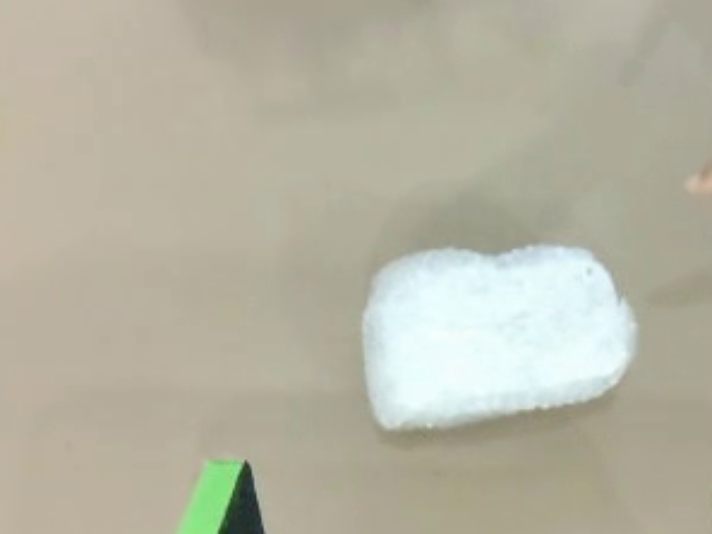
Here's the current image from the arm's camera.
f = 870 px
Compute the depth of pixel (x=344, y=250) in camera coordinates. 21.6 inches.
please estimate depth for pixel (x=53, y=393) 20.2 inches.
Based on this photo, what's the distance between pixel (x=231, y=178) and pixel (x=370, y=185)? 3.6 inches.
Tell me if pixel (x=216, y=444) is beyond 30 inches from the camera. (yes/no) No.
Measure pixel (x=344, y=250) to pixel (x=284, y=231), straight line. 1.6 inches.
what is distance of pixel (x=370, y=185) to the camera 22.2 inches.
